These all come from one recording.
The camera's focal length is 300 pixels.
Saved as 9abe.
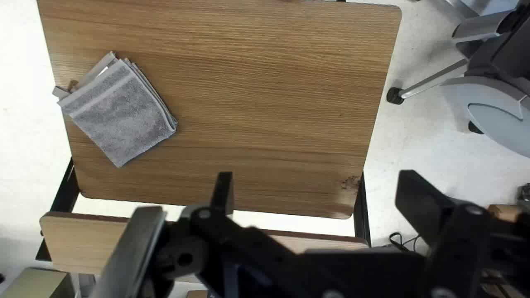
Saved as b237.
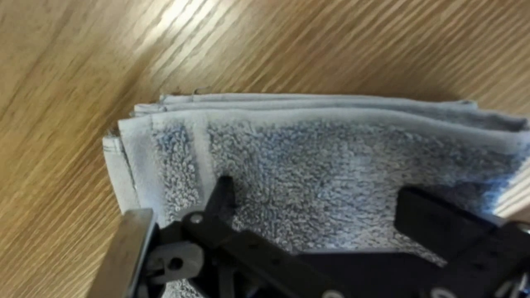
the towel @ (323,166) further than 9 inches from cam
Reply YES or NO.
NO
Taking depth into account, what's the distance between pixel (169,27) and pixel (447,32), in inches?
approx. 4.3 inches
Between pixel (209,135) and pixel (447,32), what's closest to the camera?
pixel (447,32)
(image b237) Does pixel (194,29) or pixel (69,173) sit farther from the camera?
pixel (69,173)
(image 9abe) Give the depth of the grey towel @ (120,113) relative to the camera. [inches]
approx. 22.2 inches
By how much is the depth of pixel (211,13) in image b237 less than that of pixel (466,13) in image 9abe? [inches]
36.8 inches
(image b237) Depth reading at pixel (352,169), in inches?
approx. 5.4 inches
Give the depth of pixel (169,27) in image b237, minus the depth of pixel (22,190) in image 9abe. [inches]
-56.0 inches
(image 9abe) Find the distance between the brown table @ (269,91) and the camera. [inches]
approx. 22.2 inches
